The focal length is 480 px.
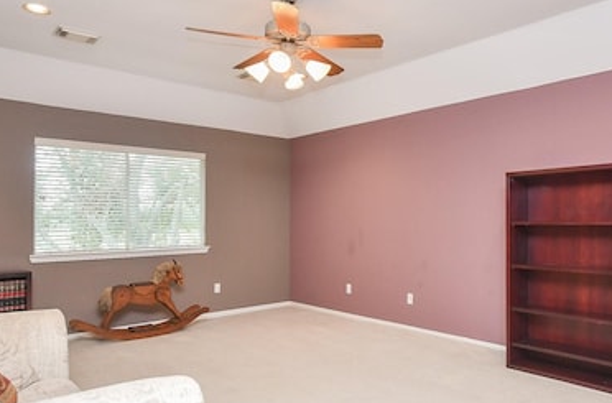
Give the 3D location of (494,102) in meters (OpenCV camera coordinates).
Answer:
(1.79, -0.93, 4.35)

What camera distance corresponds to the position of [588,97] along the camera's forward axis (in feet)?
11.9

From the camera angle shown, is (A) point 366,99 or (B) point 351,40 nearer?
(B) point 351,40

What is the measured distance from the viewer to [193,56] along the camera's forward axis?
498cm

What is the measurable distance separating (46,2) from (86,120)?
1.81 metres

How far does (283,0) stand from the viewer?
11.2 feet

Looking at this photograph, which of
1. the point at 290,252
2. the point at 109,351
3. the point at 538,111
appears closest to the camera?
the point at 538,111

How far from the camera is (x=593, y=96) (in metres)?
3.58

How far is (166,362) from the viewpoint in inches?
171

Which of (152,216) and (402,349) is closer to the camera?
(402,349)

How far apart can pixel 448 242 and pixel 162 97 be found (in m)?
3.63

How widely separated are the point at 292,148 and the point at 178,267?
2268 millimetres

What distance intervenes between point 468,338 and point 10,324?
3617mm

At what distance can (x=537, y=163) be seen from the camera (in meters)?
3.98

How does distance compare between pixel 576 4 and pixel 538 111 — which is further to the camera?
pixel 538 111

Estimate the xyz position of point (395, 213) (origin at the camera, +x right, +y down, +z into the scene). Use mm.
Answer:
(1033, 131, 5350)

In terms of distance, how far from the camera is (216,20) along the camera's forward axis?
159 inches

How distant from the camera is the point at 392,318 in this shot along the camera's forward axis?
5.35 metres

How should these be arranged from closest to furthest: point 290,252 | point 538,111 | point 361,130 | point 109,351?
point 538,111, point 109,351, point 361,130, point 290,252

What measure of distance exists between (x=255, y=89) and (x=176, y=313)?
2.76m

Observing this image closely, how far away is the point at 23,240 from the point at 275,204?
2.83 m

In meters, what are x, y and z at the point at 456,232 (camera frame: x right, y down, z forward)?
(1.53, 0.32, 4.68)

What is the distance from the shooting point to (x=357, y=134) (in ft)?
19.2
